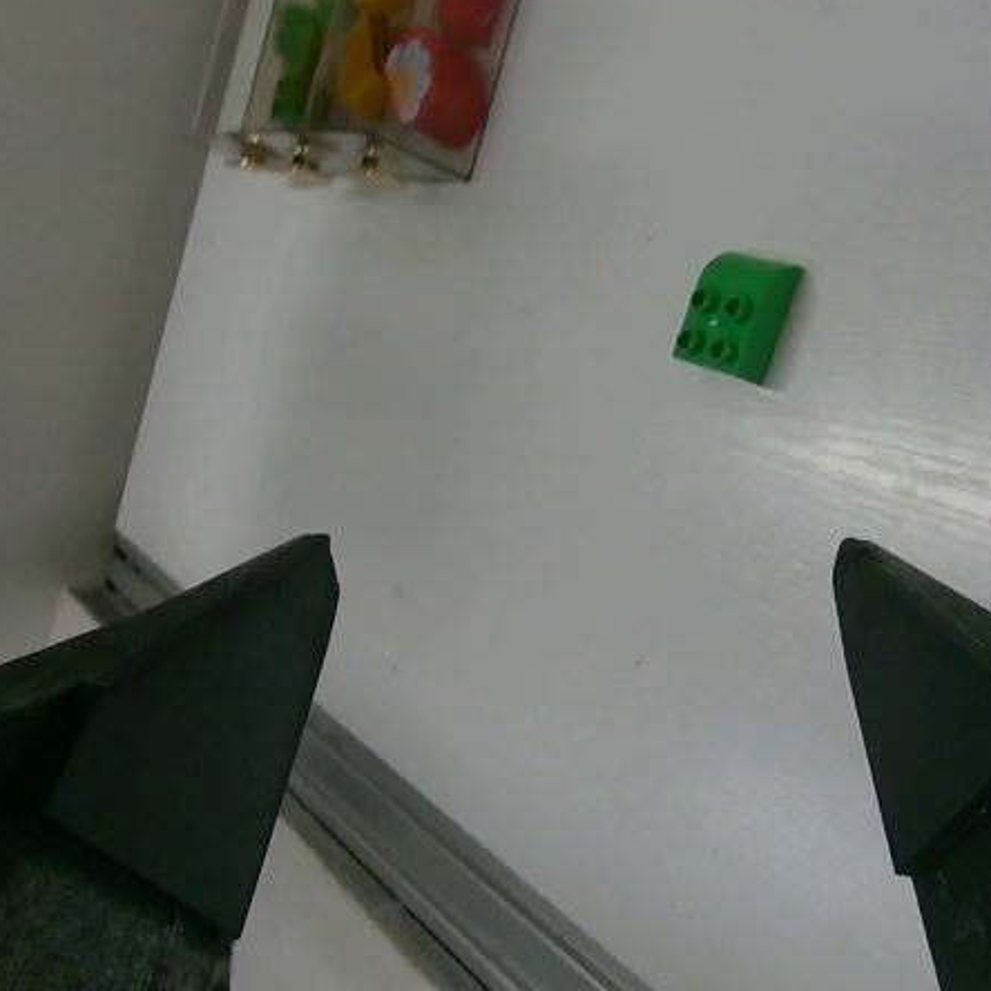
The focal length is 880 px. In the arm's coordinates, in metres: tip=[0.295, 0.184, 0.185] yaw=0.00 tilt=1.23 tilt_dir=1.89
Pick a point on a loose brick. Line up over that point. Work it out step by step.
Loose brick: at (735, 318)
Going straight down, the gripper lands at: (959, 611)
Error right in the picture ≈ -0.061 m
Error up in the picture ≈ 0.104 m
Picture right, in the arm's axes = (cos(yaw), sin(yaw)) = (cos(0.00), sin(0.00)) = (1.000, 0.000)
Picture up, in the arm's axes = (-sin(yaw), cos(yaw)) = (0.000, 1.000)
Move = error right × picture right + error up × picture up = -0.061 × (1.000, 0.000) + 0.104 × (0.000, 1.000) = (-0.061, 0.104) m
Target = tip + move = (0.295, 0.184) + (-0.061, 0.104) = (0.234, 0.288) m
Distance to move = √((-0.061)² + 0.104²) = 0.121 m
Lined up before moving (within 0.02 m)? 0.121 ≥ 0.02, so no
